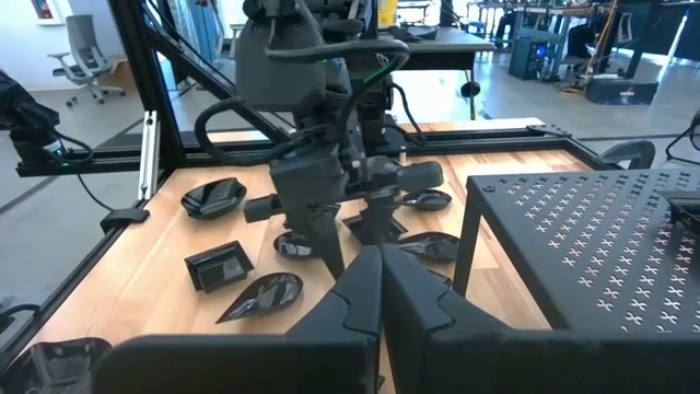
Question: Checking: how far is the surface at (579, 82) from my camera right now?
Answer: 3.79 meters.

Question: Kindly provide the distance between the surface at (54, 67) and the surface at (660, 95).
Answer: 6.64 meters.

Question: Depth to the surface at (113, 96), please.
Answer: 4.37 meters.

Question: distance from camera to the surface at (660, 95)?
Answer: 3.55 meters.

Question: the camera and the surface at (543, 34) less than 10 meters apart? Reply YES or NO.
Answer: YES.

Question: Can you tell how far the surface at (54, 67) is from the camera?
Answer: 4.12 meters.

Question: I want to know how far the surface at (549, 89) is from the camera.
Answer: 3.95 meters.

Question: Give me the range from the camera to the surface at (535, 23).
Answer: 4.18 meters.

